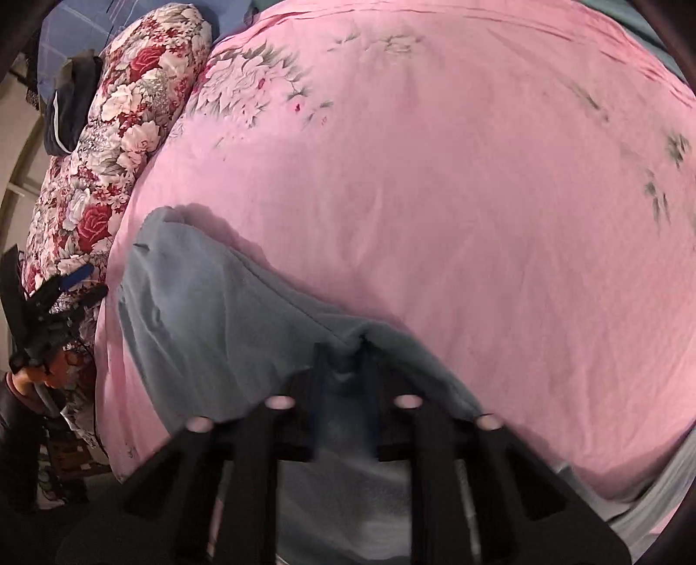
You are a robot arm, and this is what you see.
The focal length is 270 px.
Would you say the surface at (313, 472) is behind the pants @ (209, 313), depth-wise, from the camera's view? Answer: No
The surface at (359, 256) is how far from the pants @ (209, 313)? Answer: Looks like 0.108 meters.
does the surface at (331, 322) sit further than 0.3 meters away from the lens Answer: No
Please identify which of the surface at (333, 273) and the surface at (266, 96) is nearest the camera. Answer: The surface at (333, 273), it seems.
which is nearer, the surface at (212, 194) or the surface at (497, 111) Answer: That's the surface at (497, 111).
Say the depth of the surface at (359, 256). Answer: Its depth is about 0.148 meters.
